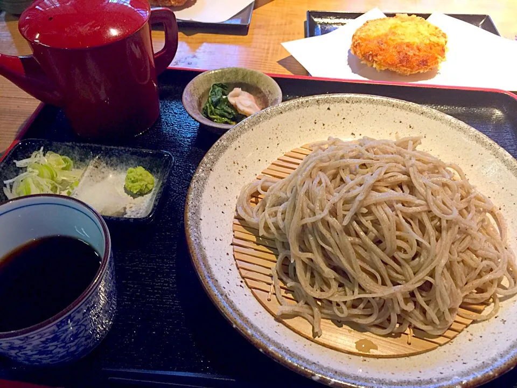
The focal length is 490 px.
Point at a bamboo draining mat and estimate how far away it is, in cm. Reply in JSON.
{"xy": [334, 335], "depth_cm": 31.8}
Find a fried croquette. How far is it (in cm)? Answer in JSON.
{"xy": [399, 44], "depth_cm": 53.0}
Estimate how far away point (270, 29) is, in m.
0.61
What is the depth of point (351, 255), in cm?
32.5
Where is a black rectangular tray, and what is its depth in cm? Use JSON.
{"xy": [344, 17], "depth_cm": 62.1}
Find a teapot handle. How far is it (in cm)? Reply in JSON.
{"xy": [169, 37], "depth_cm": 43.3}
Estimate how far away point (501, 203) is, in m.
0.37
